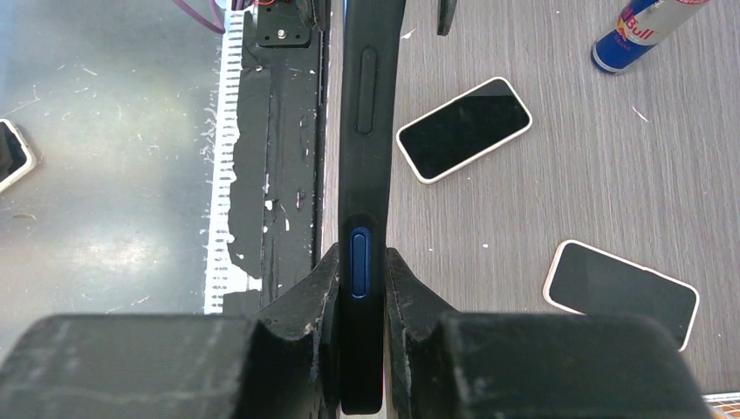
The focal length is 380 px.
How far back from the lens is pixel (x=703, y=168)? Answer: 428mm
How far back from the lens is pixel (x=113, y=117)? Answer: 489mm
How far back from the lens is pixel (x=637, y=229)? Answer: 423mm
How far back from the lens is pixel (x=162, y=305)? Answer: 449mm
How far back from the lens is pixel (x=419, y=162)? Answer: 443mm
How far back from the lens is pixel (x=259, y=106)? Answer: 475mm
